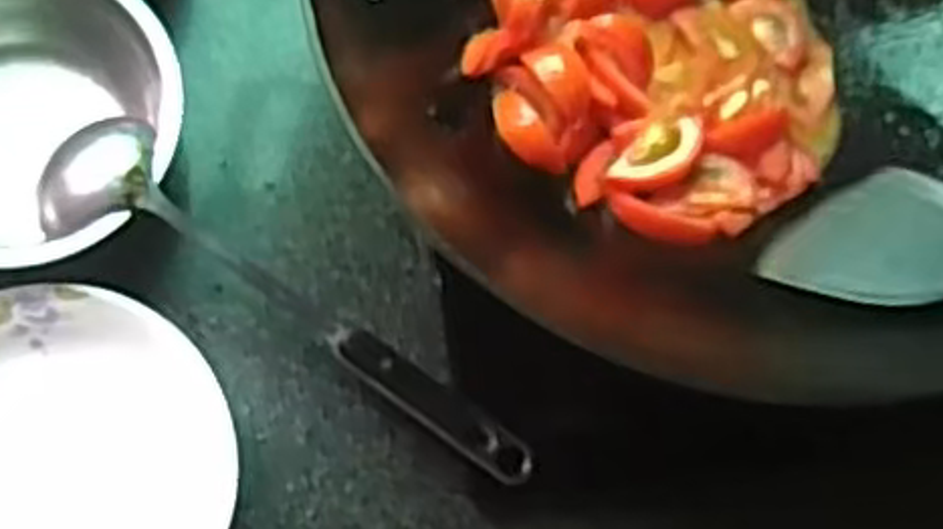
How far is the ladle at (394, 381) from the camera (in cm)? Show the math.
Endpoints: (37, 185), (532, 456)
True span: about 31.6 cm
Apparent span = sqrt((532 - 37)^2 + (456 - 185)^2) = 564 px
Focal length: about 1280 px
Depth = focal length * true span / apparent span = 1280 * 31.6 / 564 = 71.7 cm
